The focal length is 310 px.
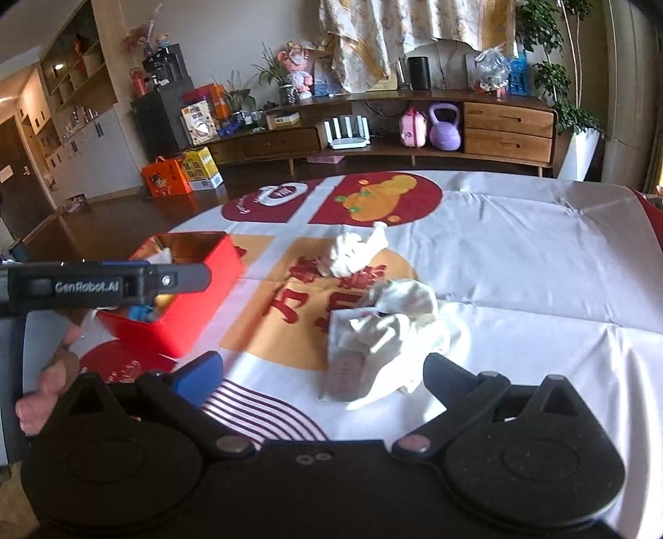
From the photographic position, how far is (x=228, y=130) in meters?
1.994

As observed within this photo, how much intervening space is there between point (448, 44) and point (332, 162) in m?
1.139

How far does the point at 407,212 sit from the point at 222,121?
219.7 cm

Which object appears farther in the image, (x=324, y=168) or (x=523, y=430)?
(x=324, y=168)

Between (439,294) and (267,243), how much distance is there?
0.289m

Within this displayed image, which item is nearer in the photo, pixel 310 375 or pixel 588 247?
pixel 310 375

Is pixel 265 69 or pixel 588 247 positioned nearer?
pixel 588 247

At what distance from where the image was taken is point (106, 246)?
1979 mm

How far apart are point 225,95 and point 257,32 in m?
0.590

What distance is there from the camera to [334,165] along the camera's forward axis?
1993 millimetres

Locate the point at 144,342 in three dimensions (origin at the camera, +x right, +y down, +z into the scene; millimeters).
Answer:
(-234, 77, 350)

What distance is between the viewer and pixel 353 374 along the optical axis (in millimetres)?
286

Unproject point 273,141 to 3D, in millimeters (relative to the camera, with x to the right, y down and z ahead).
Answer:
(-334, -928, 1866)

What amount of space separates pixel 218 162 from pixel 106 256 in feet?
3.648

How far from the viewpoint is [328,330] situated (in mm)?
345

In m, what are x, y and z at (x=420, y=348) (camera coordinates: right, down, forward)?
(0.087, 0.059, 0.267)

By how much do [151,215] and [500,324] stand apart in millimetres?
2471

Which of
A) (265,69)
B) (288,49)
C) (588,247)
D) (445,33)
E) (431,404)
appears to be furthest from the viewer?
(265,69)

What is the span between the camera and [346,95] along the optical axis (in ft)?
5.483

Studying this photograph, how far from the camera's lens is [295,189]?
64.4 centimetres

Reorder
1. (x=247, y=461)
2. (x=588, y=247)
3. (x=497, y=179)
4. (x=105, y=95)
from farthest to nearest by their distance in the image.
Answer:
1. (x=105, y=95)
2. (x=497, y=179)
3. (x=588, y=247)
4. (x=247, y=461)

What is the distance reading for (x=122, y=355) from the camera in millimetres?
370

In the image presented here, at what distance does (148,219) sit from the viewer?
209.4 cm
